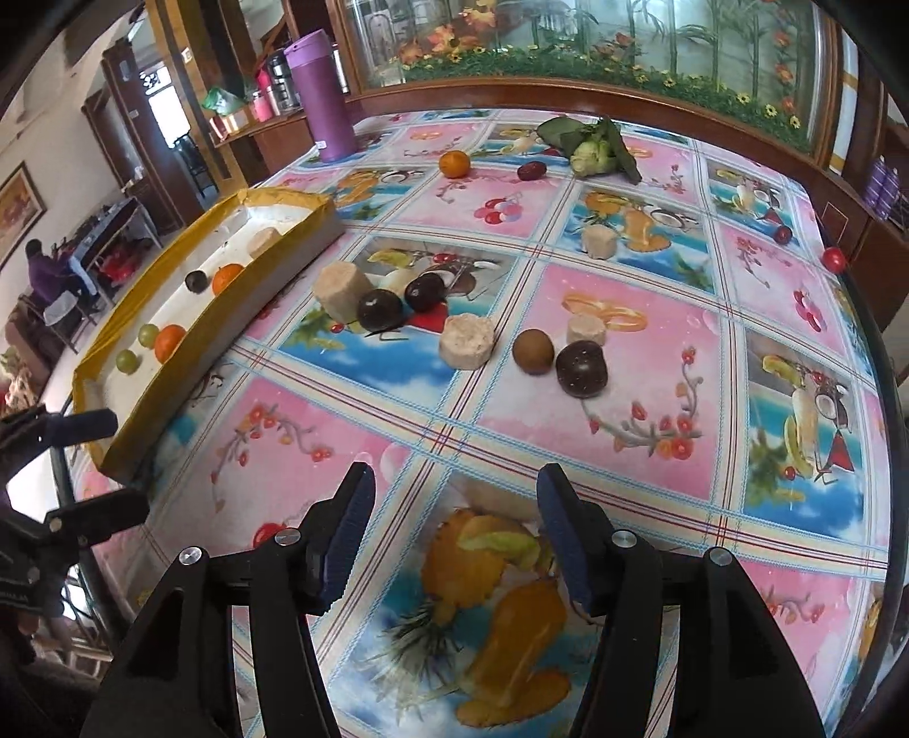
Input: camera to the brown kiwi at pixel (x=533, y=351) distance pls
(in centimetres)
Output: 16.3 centimetres from the camera.
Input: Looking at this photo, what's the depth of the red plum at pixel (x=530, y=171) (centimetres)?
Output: 28.8 centimetres or so.
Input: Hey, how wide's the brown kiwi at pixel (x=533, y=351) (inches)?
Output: I'd say 0.8 inches.
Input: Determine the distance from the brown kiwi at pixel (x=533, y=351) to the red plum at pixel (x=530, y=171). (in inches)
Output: Roughly 9.0 inches.
